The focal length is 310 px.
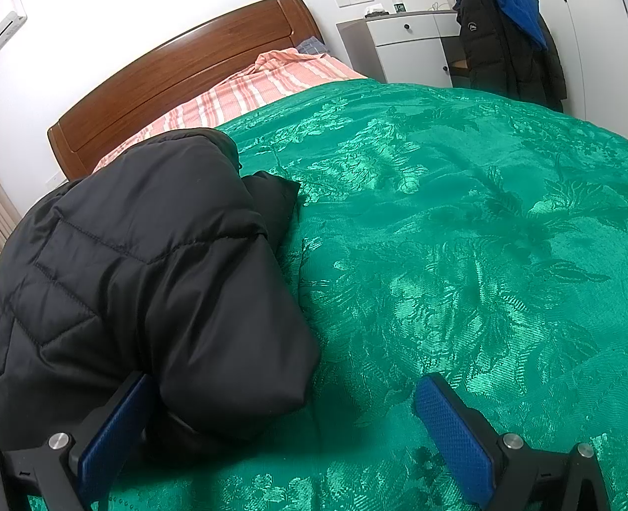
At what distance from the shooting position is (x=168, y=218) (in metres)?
0.107

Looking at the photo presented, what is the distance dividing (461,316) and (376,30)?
1.819m

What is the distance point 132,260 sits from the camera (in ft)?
0.322

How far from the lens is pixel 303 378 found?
0.088m

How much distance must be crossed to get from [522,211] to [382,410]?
0.142 meters

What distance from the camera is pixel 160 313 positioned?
3.63 inches

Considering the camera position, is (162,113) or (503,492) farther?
(162,113)

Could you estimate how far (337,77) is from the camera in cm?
119.8

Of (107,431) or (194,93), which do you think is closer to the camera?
(107,431)

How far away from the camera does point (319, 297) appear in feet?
0.535

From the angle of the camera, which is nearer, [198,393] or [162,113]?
[198,393]

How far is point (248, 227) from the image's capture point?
11.7cm

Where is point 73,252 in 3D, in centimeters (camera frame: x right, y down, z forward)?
(-10.1, -0.4, 9.9)

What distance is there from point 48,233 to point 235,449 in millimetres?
135

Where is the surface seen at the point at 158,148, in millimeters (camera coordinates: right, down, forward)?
(-74, -54, 128)

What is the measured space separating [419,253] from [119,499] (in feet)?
0.677

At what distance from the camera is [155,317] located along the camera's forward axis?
0.092 metres

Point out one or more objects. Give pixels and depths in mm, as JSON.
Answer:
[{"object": "jacket", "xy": [142, 282], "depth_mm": 95}, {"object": "brown wooden headboard", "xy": [182, 68], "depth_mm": 1510}, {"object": "white cabinet", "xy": [405, 43], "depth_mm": 1410}]
